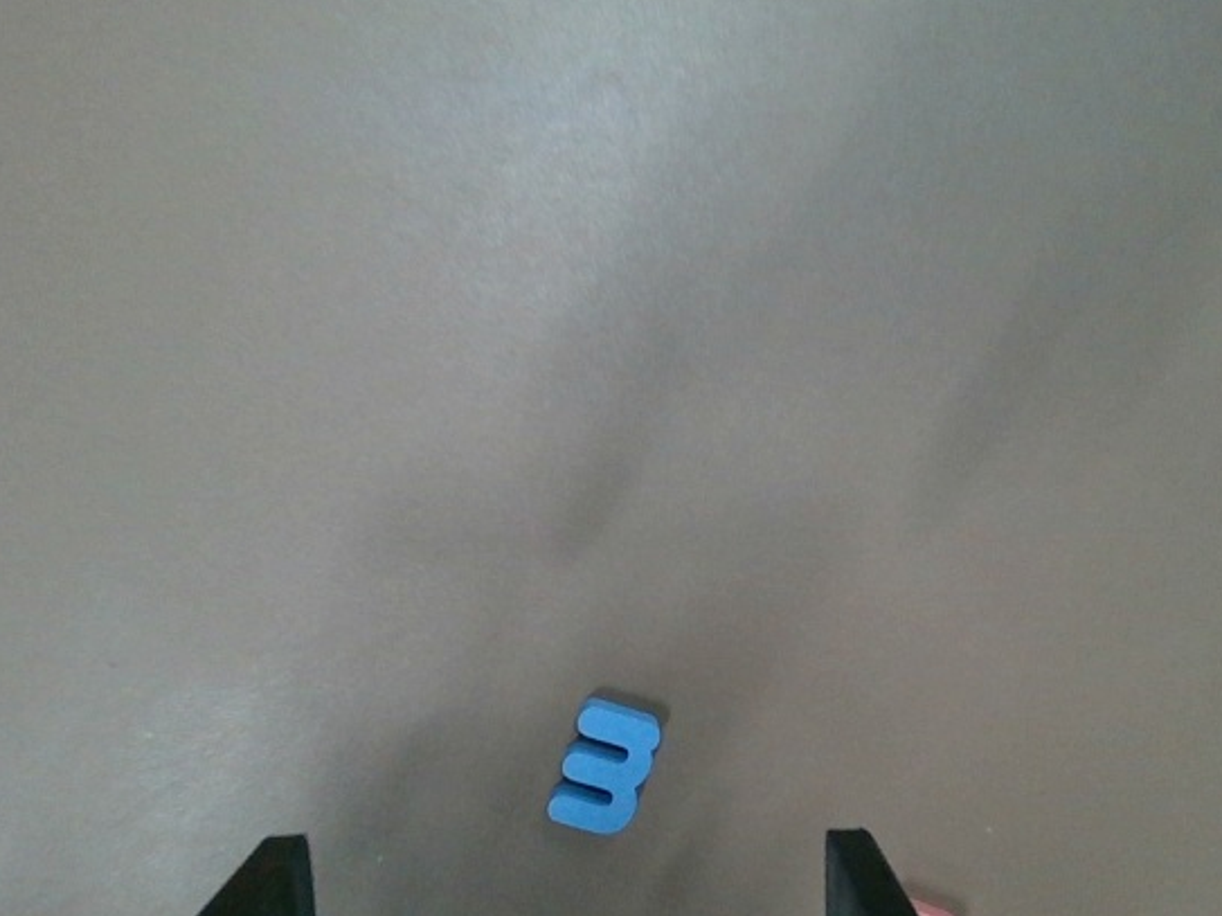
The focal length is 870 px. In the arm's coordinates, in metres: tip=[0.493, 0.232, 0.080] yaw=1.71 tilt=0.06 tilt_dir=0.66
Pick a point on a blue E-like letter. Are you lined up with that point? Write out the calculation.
Blue E-like letter: pixel (606, 766)
Going straight down, the gripper lands at: (578, 687)
Offset right in the picture ≈ 0.007 m
Offset up in the picture ≈ -0.020 m
Picture right, in the arm's axes = (cos(yaw), sin(yaw)) = (cos(1.71), sin(1.71)) = (-0.139, 0.990)
Picture up, in the arm's axes = (-sin(yaw), cos(yaw)) = (-0.990, -0.139)
Move = offset right · picture right + offset up · picture up = 0.007 · (-0.139, 0.990) + (-0.020) · (-0.990, -0.139) = (0.019, 0.010) m
Goal = tip + move = (0.493, 0.232) + (0.019, 0.010) = (0.512, 0.242) m
Distance to move = √(0.019² + 0.010²) = 0.021 m
Lined up (within 0.02 m)? 0.021 ≥ 0.02, so no
